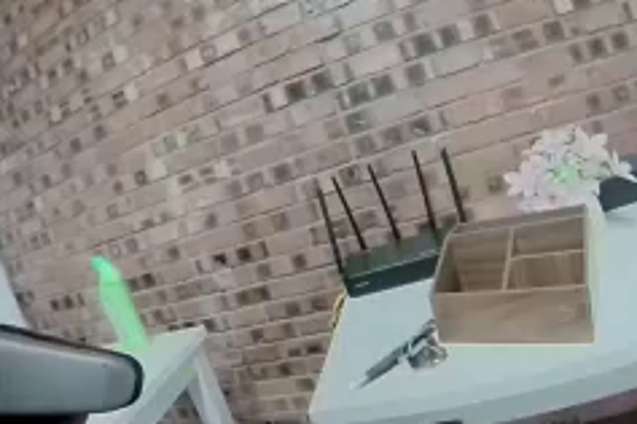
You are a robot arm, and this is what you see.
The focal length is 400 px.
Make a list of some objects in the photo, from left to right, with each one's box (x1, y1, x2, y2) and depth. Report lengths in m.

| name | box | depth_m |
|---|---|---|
| bright green object | [91, 258, 148, 354] | 0.852 |
| wooden compartment box | [430, 209, 602, 343] | 0.446 |
| white flower bouquet | [505, 126, 634, 212] | 0.557 |

